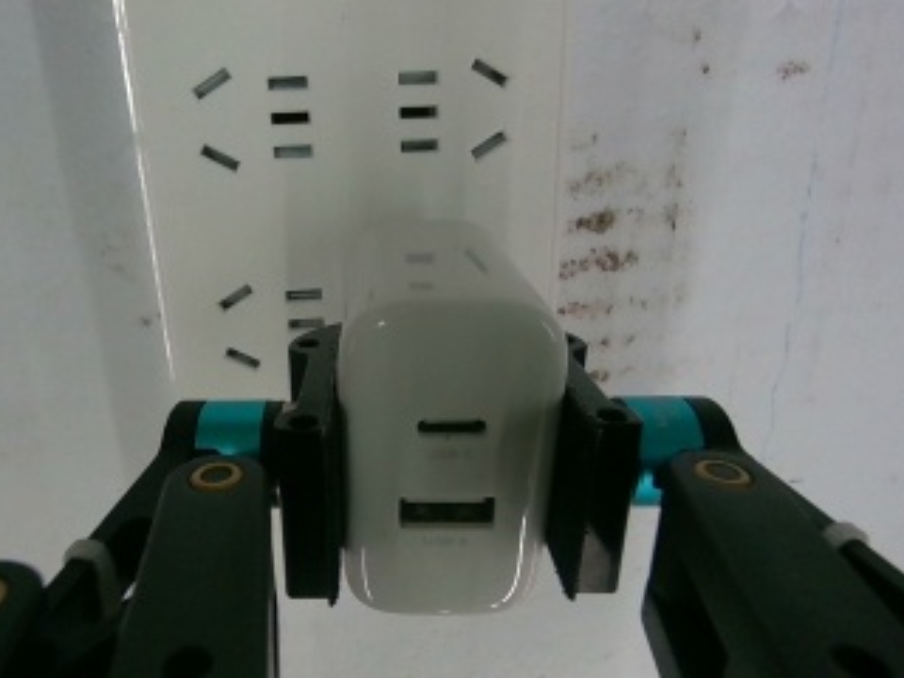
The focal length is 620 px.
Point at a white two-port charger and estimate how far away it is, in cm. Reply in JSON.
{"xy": [453, 351], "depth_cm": 7.8}
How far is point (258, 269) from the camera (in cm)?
12.8
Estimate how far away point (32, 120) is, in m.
0.141
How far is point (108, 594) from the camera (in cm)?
6.6
